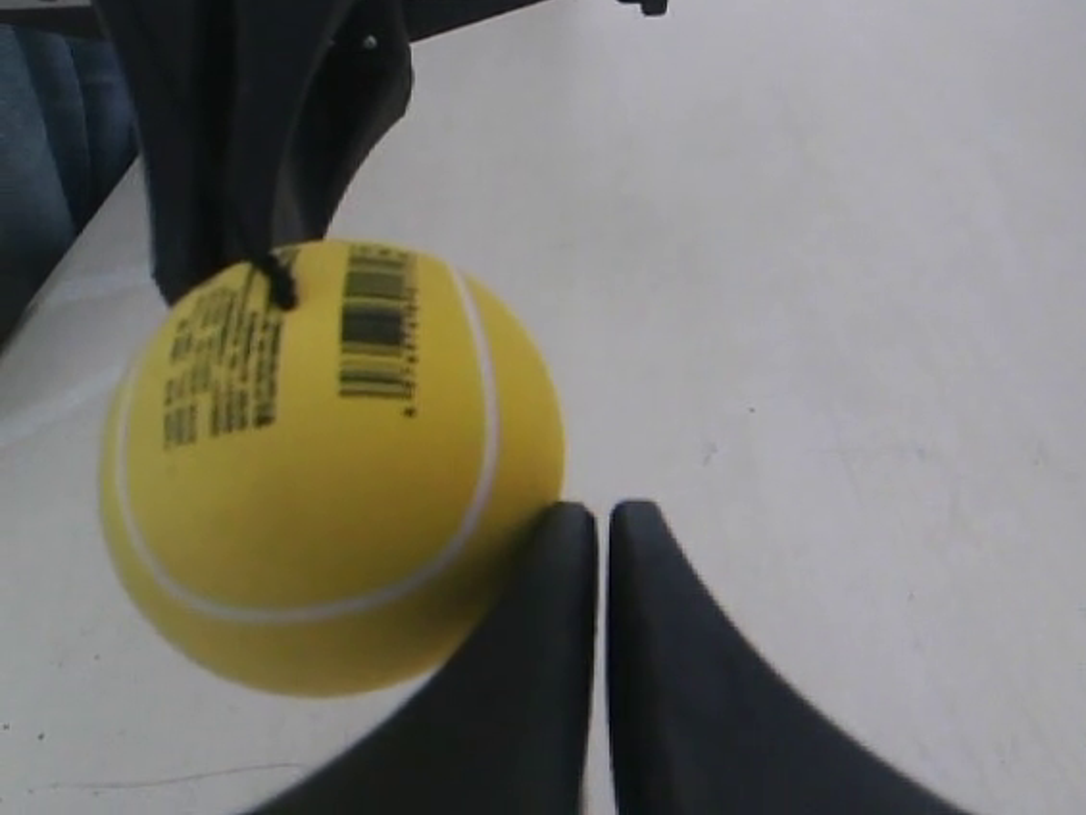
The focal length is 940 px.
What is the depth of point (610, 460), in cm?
31.2
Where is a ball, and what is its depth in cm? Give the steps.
Pixel: (331, 469)
Endpoints: (203, 663), (447, 265)
Span in the image = √((447 − 203)² + (663 − 265)²) = 467 px
True span ≈ 5.0 cm
Depth = focal length × true span ÷ span in the image = 940 × 5.0 ÷ 467 = 10.1 cm
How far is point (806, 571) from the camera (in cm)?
26.4
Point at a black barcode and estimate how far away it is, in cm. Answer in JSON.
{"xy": [373, 371], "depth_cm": 10.0}
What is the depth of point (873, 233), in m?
0.39
